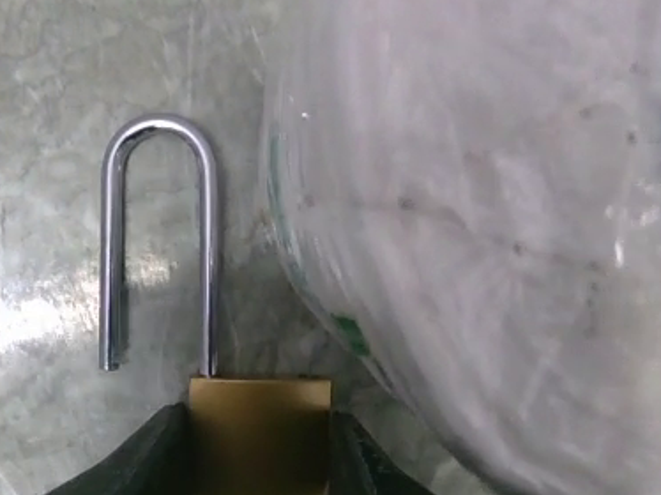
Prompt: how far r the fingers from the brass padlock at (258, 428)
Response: 0.008 m.

